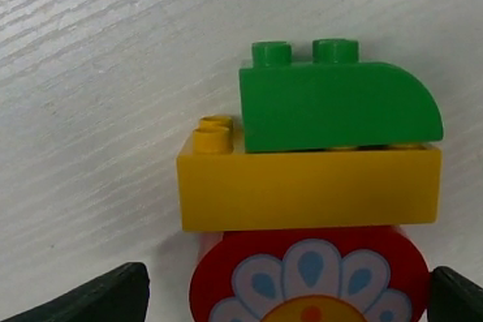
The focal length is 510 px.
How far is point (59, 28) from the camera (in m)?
0.133
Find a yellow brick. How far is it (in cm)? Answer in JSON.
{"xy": [233, 189], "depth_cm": 12.0}
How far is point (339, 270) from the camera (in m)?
0.131
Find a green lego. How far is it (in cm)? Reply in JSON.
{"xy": [328, 102], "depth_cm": 11.6}
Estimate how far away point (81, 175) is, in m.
0.147
